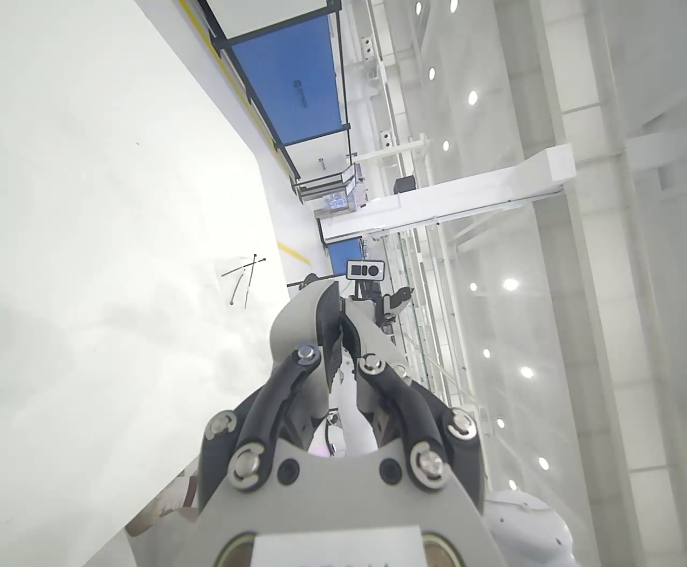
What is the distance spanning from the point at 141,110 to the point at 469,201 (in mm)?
2926

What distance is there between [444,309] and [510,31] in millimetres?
3481

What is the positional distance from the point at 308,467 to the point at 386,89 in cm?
503.3

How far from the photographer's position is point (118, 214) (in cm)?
24.4

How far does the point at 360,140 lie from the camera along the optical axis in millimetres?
3917

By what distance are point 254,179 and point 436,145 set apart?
4041 mm

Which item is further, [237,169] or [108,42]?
[237,169]

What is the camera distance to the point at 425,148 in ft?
12.446

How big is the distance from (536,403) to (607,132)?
2.879 m

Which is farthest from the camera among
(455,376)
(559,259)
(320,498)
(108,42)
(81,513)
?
(455,376)

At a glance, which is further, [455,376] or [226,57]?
[455,376]

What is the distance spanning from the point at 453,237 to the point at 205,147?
413.6 centimetres

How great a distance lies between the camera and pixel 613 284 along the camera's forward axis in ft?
6.416

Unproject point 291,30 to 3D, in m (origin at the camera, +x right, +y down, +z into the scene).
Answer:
(-0.296, -1.793, 1.595)

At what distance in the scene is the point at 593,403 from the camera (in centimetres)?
233.9

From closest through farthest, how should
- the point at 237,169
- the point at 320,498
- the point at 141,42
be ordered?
1. the point at 320,498
2. the point at 141,42
3. the point at 237,169

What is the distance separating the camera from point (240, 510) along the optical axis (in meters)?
0.053

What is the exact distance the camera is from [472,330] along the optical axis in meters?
3.965

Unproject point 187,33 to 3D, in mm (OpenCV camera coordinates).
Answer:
(-853, -1526, 1342)

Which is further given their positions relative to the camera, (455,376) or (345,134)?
(455,376)

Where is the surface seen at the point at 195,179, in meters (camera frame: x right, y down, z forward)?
(-0.222, -0.189, 0.387)

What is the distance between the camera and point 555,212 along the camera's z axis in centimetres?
236.4

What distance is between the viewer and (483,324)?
365.2cm
